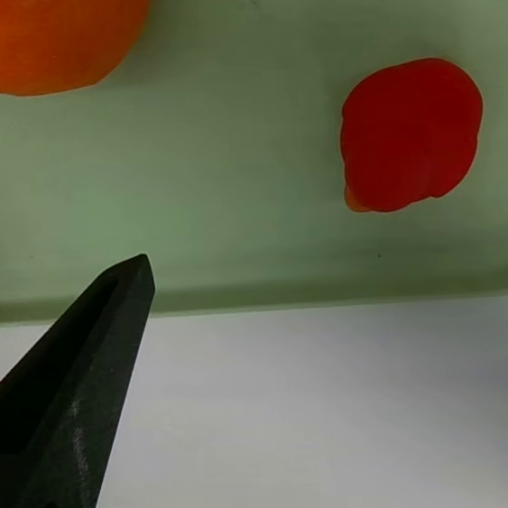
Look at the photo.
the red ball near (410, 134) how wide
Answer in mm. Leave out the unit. 45
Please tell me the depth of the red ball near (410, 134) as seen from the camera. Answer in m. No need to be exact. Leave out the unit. 0.18
